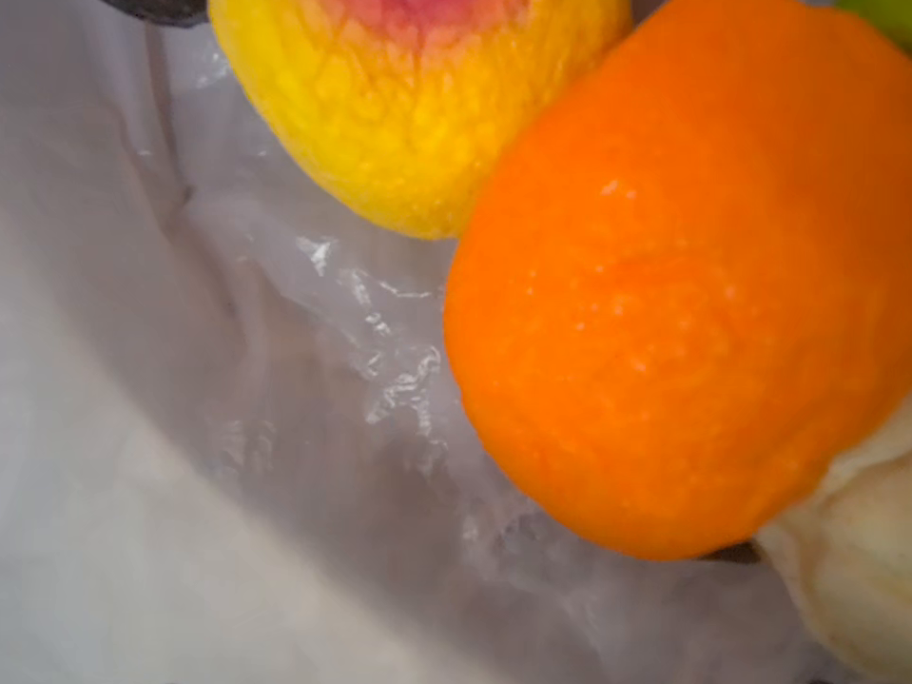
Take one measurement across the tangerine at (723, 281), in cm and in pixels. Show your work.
Real size ≈ 5.6 cm
Edges: (549, 107), (873, 431)
Size in pixels = √((873 − 549)² + (431 − 107)²) = 458 px
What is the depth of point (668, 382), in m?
0.072
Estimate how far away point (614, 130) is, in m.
0.074
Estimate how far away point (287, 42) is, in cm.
8.9
